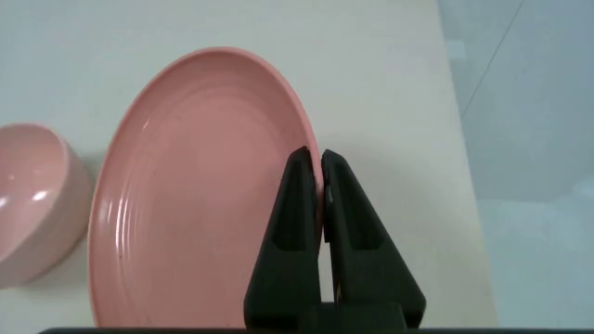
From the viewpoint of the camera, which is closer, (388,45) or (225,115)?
(225,115)

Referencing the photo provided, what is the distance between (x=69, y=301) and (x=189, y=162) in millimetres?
184

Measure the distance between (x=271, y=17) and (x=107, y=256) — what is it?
1.195ft

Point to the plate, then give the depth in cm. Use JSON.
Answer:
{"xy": [194, 194], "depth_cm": 16.9}

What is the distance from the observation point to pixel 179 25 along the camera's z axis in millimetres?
443

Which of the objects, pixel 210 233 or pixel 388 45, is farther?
pixel 388 45

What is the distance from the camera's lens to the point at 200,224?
0.540 feet

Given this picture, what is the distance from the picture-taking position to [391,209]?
24.8 centimetres

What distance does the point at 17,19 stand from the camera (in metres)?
0.539

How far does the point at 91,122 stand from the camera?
0.359m

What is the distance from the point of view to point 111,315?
0.163 m

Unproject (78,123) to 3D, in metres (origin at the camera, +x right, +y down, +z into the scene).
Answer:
(-0.258, -0.053, 0.362)

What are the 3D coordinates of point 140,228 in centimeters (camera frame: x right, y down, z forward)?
(-9.1, 3.7, 18.1)

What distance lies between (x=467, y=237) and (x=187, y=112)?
21.8 cm

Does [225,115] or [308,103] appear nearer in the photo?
[225,115]

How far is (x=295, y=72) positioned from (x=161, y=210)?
23.5 cm

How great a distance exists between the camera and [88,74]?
413 millimetres

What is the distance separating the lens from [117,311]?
16.6cm
